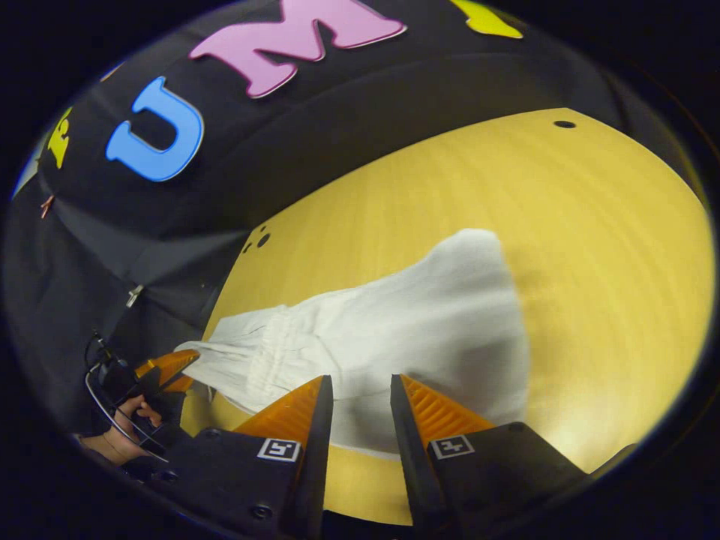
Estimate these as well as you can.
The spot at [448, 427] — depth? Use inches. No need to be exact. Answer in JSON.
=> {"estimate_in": 3}
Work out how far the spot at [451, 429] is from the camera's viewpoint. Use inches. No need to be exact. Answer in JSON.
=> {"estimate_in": 3}
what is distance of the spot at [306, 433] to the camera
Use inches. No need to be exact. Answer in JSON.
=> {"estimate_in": 3}
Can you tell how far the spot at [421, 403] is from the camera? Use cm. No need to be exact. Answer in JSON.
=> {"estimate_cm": 10}
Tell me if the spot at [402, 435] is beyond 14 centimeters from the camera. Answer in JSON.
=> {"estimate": false}
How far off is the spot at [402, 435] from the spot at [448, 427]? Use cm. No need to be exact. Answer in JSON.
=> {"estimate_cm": 2}
